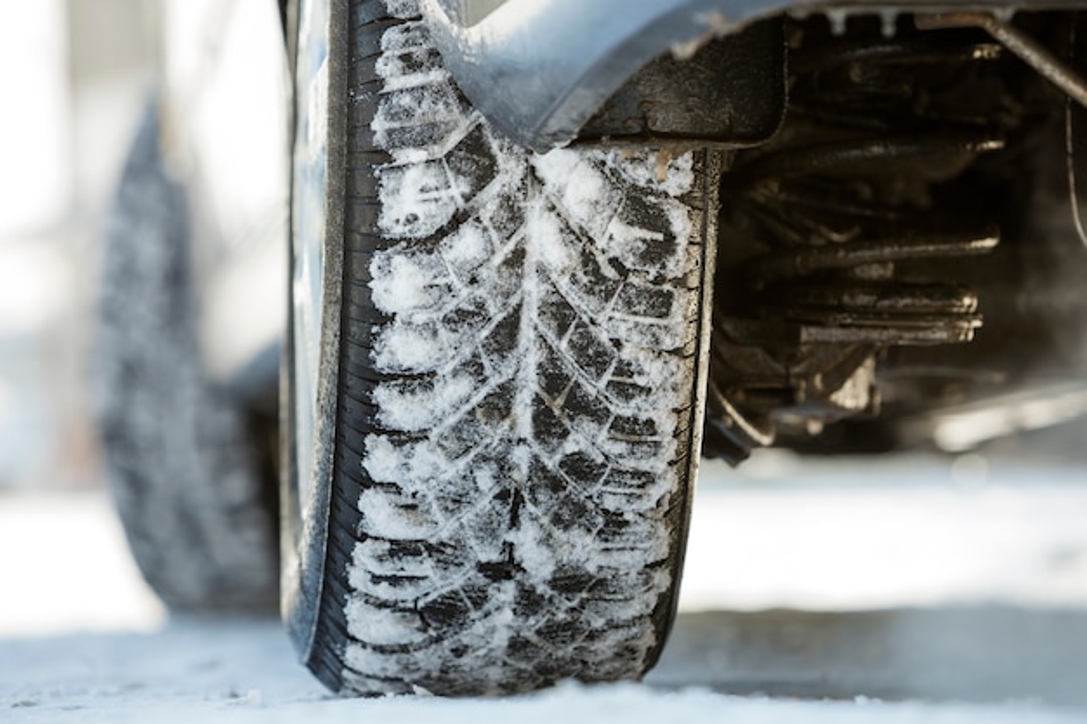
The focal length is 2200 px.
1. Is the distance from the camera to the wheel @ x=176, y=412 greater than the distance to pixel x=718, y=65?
yes
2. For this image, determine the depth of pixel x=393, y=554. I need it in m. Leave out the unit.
1.56
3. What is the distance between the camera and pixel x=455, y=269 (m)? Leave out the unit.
1.50
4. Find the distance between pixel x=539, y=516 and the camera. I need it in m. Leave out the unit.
1.55
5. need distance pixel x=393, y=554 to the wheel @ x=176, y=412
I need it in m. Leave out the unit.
0.93
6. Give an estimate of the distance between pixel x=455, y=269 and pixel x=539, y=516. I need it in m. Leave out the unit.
0.19
